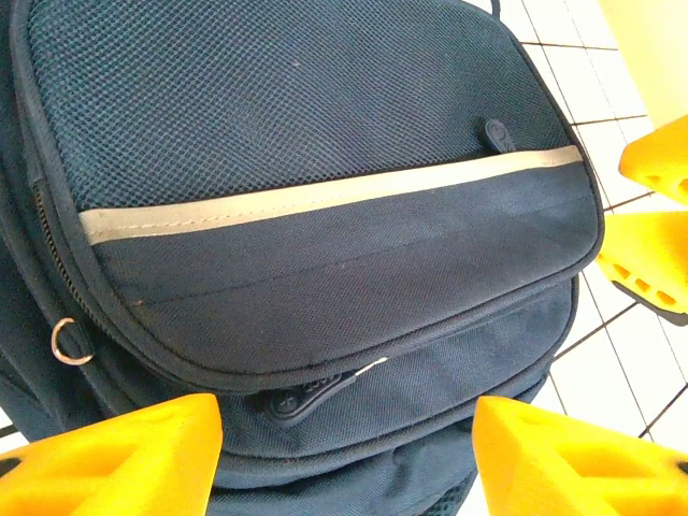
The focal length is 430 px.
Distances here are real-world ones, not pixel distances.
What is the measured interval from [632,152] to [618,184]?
360 mm

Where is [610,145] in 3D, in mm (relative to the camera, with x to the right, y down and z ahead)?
(316, -135, 496)

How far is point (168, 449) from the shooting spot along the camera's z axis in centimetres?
6.9

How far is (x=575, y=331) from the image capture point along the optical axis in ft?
1.215

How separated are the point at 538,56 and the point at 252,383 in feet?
1.629

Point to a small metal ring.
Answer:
[70,341]

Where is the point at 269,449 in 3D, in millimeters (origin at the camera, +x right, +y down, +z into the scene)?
(-22, 58, 129)

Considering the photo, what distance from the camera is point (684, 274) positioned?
0.686ft

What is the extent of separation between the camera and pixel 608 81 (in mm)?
540

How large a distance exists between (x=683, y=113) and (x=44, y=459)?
0.764 m

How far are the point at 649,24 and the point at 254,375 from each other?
74.5cm

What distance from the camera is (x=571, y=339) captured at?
36.5 cm

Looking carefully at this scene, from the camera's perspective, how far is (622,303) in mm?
419

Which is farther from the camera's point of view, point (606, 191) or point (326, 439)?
point (606, 191)

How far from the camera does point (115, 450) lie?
2.83 inches

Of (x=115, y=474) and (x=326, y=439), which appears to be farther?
(x=326, y=439)

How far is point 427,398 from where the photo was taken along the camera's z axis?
6.25 inches

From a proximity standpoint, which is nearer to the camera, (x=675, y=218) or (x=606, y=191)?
(x=675, y=218)
